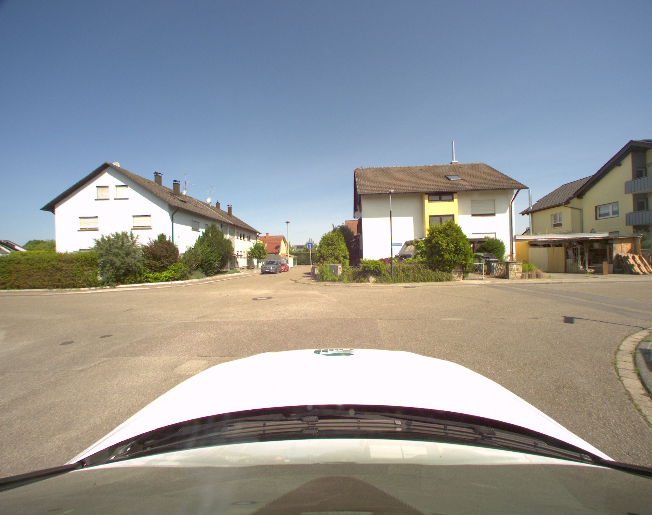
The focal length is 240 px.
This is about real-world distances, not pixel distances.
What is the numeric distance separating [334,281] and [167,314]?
9.98 metres

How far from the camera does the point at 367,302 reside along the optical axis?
8109 millimetres

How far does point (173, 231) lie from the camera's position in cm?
2193

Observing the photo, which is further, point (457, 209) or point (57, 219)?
point (57, 219)

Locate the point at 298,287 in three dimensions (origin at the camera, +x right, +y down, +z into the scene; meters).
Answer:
(-1.78, 1.69, 13.39)

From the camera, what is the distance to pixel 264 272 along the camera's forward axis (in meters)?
31.8

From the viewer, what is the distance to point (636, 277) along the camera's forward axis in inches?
518

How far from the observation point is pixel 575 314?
5684 millimetres

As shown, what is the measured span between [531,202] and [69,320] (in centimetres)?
4236

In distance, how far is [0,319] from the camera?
7257mm

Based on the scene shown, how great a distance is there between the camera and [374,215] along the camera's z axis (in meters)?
21.2

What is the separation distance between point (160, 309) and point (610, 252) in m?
24.9

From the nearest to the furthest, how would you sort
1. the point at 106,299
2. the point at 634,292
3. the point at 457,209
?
1. the point at 634,292
2. the point at 106,299
3. the point at 457,209

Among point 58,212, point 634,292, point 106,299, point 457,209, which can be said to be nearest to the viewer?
point 634,292

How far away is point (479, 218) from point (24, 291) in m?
32.0

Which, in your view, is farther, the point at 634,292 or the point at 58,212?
the point at 58,212

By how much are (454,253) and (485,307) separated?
24.2 ft

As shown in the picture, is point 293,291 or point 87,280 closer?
point 293,291

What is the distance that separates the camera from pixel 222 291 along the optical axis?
12.3 metres

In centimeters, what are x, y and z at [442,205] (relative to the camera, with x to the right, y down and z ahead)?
(920, -410, 2004)

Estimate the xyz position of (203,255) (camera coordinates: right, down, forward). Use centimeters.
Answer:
(-1165, -9, 2240)

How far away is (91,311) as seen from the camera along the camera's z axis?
7.94 m

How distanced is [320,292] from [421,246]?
10582 mm
